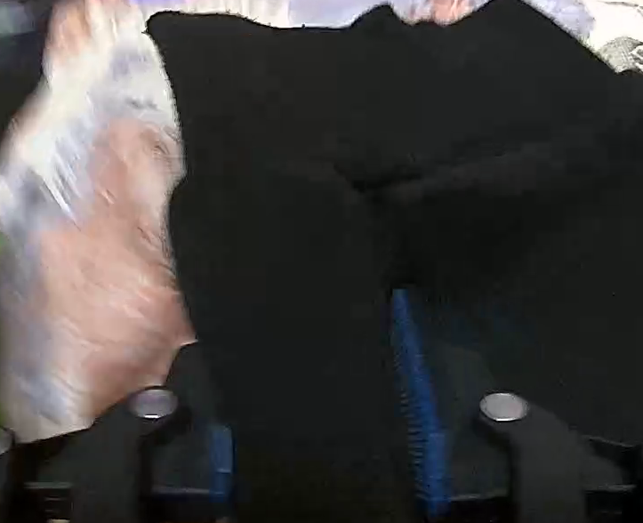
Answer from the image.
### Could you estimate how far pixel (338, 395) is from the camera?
Roughly 88 mm

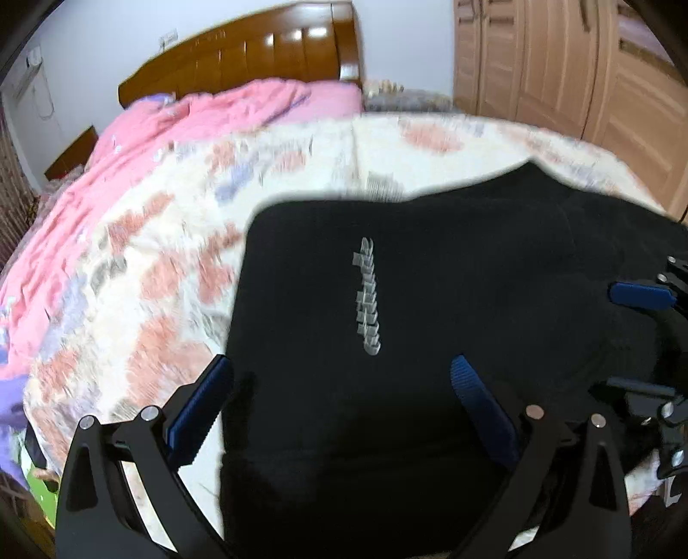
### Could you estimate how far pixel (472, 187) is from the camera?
Roughly 202 mm

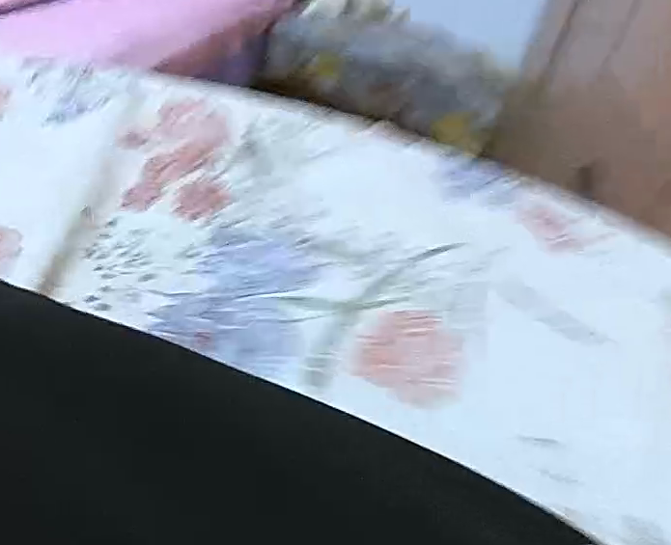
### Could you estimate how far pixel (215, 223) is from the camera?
Roughly 268 mm

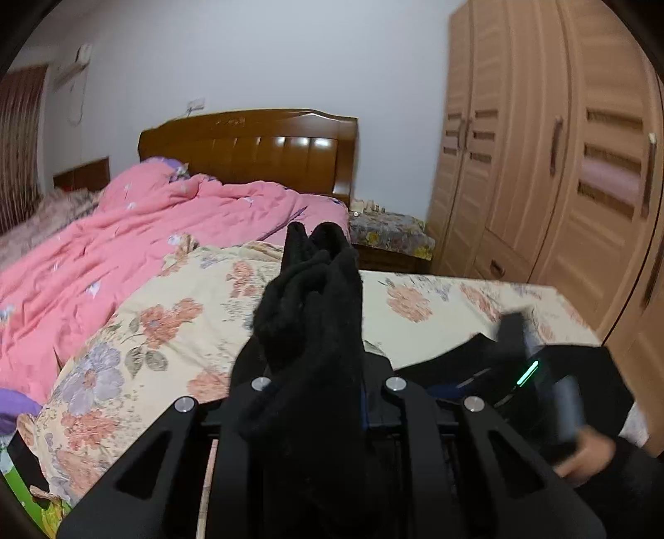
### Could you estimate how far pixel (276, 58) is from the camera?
Roughly 1307 mm

